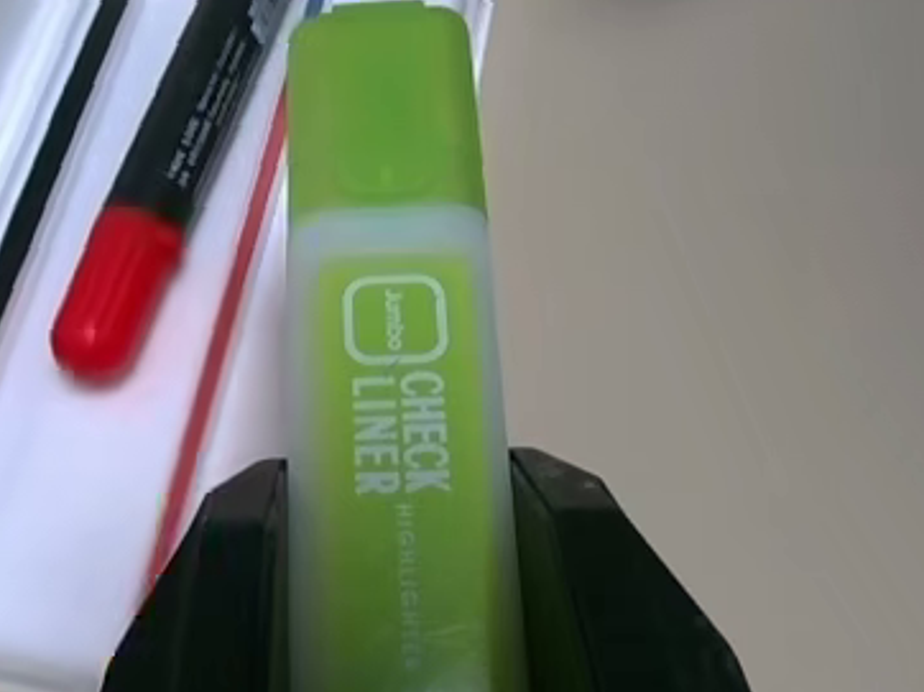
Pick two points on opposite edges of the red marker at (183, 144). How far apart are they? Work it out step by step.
Physical span ≈ 1.6 cm
Opposite edges: (142, 126), (216, 159)
Apparent span = √((216 − 142)² + (159 − 126)²) = 81 px
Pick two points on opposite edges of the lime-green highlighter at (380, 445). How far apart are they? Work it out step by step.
Physical span ≈ 2.4 cm
Opposite edges: (290, 446), (507, 444)
Apparent span = √((507 − 290)² + (446 − 444)²) = 217 px
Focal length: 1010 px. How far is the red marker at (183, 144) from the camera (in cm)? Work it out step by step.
Distance from the camera = focal length × physical span / apparent span = 1010 × 1.6 / 81 = 20.0 cm
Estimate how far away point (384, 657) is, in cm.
10.1
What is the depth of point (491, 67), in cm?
22.6
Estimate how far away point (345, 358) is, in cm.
11.3
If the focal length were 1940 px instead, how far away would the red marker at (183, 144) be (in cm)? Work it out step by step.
Distance from the camera = focal length × physical span / apparent span = 1940 × 1.6 / 81 = 38.3 cm
